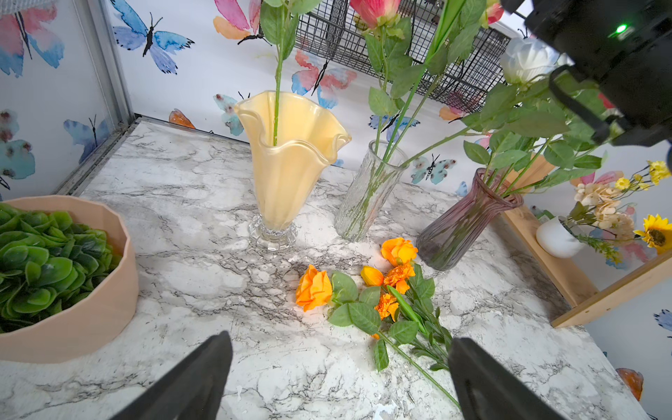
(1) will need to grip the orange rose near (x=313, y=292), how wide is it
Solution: That'd be about 5.5 centimeters.
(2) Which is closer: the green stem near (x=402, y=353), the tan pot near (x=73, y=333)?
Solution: That's the tan pot.
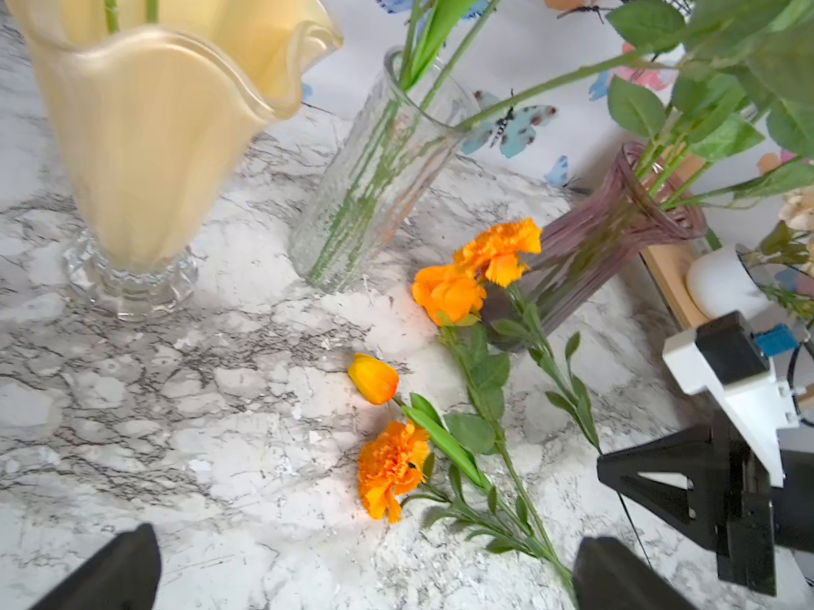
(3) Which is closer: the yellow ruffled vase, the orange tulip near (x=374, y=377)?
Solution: That's the yellow ruffled vase.
